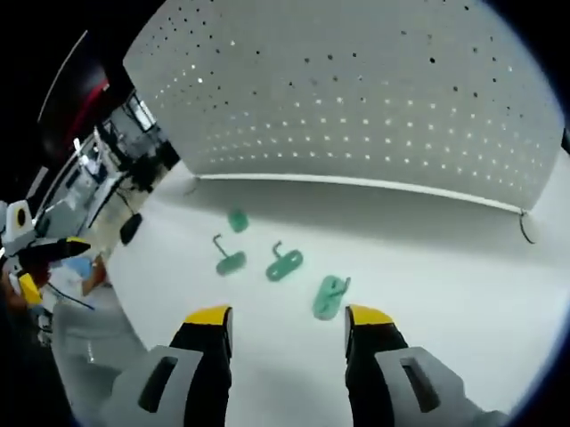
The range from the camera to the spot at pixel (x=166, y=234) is 33.3 cm.
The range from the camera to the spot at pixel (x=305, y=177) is 29.1 cm.
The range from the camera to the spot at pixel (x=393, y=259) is 17.8 cm.
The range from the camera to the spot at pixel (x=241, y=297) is 20.4 cm.
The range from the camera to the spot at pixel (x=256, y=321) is 18.1 cm.
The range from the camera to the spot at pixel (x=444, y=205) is 18.9 cm.
